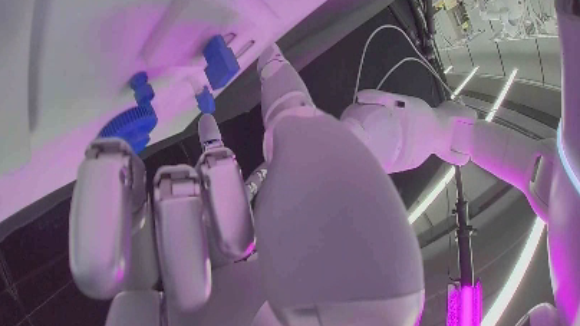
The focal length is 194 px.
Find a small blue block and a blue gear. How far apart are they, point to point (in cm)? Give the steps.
Small blue block: at (221, 61), depth ~ 11.8 cm
Blue gear: at (127, 124), depth ~ 12.9 cm
Gap in the image plane ~ 8.6 cm
Depth gap = 12.9 - 11.8 = 1.1 cm
Distance = sqrt(gap in the image plane**2 + depth gap**2) = sqrt(8.6**2 + 1.1**2) = 8.7 cm
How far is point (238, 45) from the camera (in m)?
0.15
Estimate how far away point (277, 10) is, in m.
0.14
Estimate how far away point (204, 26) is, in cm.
10.5
